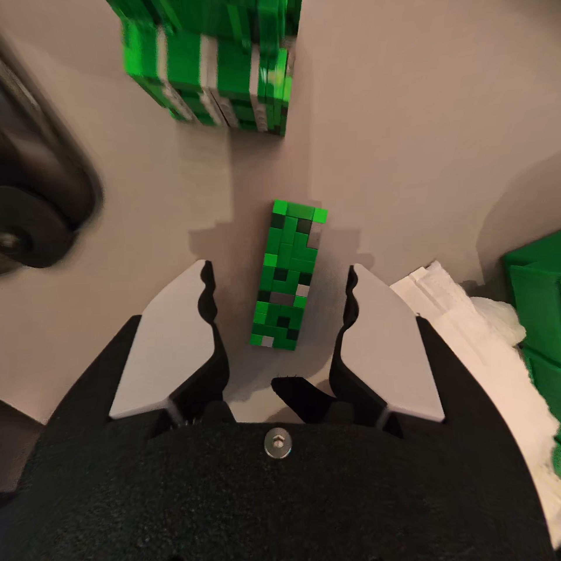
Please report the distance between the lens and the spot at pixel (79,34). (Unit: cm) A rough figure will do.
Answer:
13cm
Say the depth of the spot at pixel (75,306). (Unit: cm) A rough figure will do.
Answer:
17cm
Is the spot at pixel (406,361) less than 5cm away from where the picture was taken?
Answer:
no
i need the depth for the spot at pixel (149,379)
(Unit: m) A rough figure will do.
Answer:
0.07m
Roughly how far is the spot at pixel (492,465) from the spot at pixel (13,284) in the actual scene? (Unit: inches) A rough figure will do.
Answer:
10in
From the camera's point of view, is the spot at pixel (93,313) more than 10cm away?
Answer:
yes
